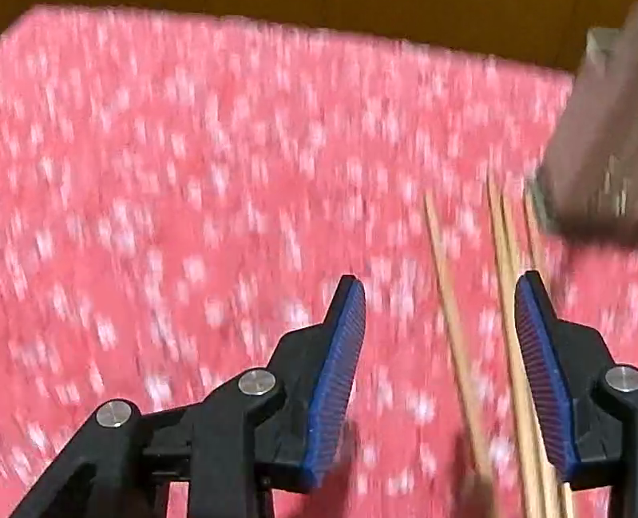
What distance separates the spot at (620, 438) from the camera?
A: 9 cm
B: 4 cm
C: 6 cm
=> C: 6 cm
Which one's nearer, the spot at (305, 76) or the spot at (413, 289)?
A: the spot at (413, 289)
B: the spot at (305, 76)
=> A: the spot at (413, 289)
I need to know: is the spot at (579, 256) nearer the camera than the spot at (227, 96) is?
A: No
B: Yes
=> B: Yes
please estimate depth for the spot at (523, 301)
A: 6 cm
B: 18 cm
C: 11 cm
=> C: 11 cm
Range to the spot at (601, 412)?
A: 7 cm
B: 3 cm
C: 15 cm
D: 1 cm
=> A: 7 cm
